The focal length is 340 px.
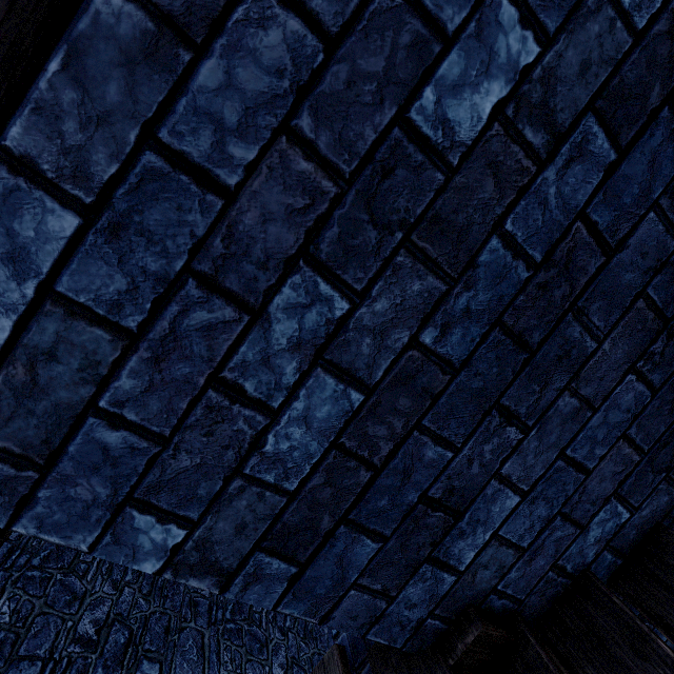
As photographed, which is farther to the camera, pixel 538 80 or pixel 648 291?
pixel 648 291

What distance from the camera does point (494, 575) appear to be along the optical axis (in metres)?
1.26

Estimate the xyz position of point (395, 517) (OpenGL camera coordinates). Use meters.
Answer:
(0.19, -0.57, -1.07)

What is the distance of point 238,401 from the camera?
2.78ft

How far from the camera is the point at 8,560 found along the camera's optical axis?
5227 mm

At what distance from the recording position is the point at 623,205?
0.97 m

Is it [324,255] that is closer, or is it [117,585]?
[324,255]

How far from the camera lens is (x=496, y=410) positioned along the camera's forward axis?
106cm

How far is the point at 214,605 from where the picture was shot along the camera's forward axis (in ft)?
21.9

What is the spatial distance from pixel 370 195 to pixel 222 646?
8.28 m

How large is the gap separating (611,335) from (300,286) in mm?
1021

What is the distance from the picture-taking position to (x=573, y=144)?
34.9 inches

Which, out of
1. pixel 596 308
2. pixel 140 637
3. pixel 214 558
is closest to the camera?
pixel 214 558

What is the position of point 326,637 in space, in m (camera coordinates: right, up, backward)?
(-0.23, -6.84, -7.67)

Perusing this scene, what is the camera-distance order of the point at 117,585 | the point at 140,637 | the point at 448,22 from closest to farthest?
the point at 448,22 < the point at 140,637 < the point at 117,585

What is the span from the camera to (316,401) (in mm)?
900

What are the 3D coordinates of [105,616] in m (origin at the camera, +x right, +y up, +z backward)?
(-3.70, -4.48, -5.40)

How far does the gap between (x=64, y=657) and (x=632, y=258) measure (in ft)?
24.9

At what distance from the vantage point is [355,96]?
0.73 metres

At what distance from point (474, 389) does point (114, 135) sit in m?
1.07

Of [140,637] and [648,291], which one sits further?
[140,637]

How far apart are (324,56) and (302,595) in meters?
1.45

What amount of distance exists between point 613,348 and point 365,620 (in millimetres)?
1243
